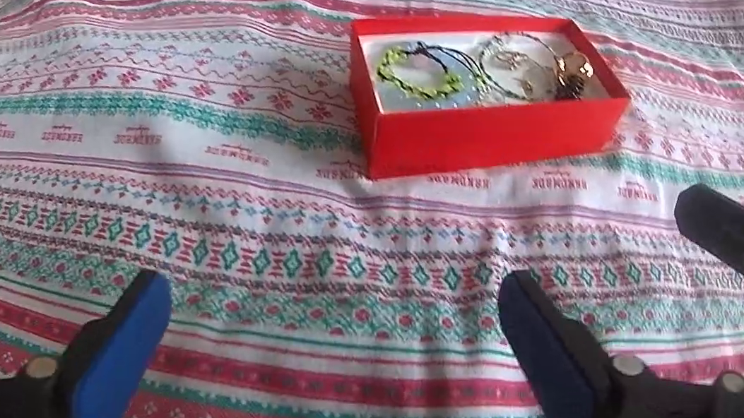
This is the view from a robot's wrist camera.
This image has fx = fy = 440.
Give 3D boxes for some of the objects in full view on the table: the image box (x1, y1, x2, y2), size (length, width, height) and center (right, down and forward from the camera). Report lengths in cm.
- red box: [350, 15, 630, 179], [18.0, 8.6, 4.1], [7.8, -7.3, 27.2] cm

